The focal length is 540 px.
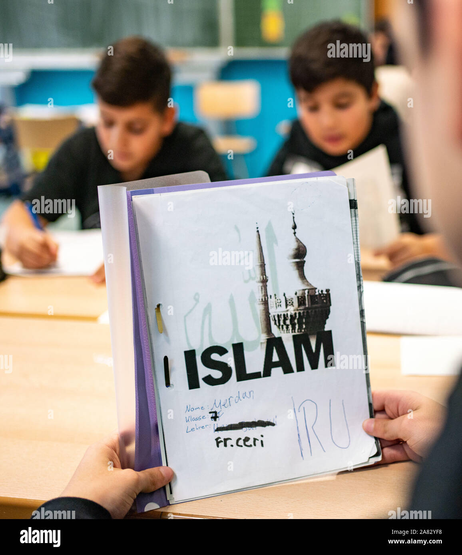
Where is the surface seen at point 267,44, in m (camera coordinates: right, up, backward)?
(0.33, 2.11, -4.91)

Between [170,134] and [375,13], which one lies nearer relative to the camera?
[170,134]

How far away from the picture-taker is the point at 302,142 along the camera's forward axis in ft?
6.81

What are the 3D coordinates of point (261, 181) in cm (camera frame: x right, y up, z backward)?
(4, 11, -64)

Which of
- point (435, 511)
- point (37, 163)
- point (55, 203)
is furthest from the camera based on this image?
point (37, 163)

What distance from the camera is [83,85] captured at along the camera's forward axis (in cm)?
523

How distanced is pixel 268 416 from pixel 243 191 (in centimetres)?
27

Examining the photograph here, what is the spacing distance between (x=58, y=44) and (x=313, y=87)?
3880 mm

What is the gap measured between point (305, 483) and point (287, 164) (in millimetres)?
1539

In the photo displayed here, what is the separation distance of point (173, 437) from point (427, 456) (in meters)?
0.33

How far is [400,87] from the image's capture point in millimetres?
3084

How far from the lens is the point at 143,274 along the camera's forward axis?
0.60 meters

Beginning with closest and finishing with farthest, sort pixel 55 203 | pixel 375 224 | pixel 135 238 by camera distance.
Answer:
pixel 135 238, pixel 375 224, pixel 55 203

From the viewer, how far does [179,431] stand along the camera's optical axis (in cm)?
62

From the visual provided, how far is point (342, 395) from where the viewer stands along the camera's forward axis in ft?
2.17

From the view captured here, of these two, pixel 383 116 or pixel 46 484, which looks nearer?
pixel 46 484

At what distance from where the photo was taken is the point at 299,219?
2.13ft

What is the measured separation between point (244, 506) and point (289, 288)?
0.25 meters

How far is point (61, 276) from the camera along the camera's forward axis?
1.44 metres

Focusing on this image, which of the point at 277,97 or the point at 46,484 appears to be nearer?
the point at 46,484

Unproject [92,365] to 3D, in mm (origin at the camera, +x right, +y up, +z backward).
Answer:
(-244, -154, -955)

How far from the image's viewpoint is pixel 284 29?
15.9 ft

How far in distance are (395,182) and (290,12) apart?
350 cm
